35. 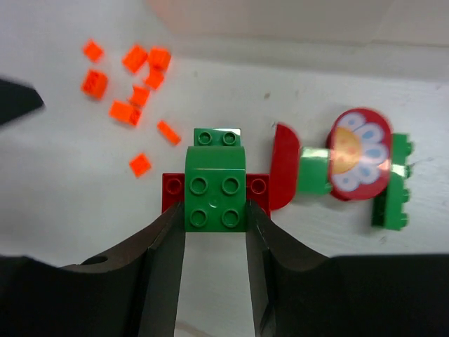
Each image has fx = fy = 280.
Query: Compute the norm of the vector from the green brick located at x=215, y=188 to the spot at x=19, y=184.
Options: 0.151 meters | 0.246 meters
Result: 0.246 meters
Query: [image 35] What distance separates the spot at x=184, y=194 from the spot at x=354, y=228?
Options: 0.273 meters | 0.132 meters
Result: 0.132 meters
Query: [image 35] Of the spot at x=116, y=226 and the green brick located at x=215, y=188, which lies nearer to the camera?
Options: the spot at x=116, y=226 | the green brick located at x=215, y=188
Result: the green brick located at x=215, y=188
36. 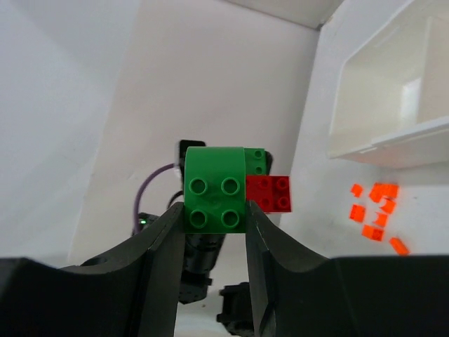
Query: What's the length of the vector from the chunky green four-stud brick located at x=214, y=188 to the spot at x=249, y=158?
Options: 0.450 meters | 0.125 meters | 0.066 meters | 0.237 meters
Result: 0.125 meters
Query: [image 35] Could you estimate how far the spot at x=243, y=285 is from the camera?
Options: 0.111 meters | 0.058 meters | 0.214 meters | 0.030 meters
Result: 0.214 meters
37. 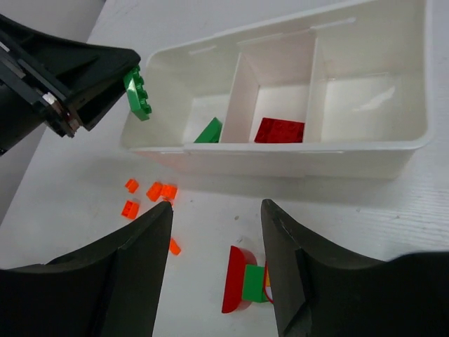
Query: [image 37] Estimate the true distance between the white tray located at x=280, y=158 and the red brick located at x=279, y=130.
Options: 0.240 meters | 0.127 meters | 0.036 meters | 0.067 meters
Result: 0.067 meters
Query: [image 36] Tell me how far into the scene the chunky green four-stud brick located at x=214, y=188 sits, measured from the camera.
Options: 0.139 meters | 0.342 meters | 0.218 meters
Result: 0.139 meters
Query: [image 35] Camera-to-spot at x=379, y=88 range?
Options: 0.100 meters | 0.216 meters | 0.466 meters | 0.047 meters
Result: 0.216 meters
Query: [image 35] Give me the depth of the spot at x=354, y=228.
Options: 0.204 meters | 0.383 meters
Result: 0.204 meters
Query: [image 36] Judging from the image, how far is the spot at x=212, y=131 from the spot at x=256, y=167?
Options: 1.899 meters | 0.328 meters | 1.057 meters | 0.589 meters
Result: 0.589 meters
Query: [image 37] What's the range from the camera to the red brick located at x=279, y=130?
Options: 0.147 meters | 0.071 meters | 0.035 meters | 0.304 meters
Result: 0.304 meters
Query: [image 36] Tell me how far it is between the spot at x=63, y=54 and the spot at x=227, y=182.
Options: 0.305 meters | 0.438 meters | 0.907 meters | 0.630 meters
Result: 0.907 meters
